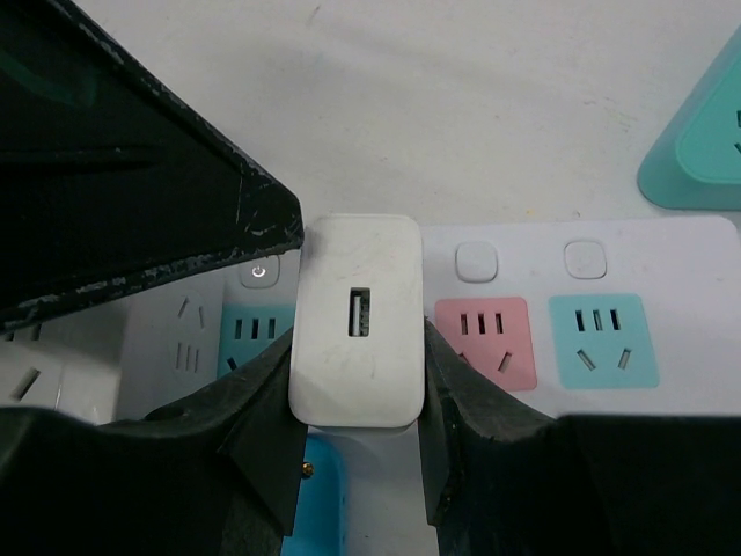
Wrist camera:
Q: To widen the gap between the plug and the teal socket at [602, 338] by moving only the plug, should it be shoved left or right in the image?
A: Left
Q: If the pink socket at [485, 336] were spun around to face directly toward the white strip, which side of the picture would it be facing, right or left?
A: Right
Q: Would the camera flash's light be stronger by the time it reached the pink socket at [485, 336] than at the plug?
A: No
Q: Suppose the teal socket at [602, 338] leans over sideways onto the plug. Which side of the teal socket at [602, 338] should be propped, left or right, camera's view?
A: Left
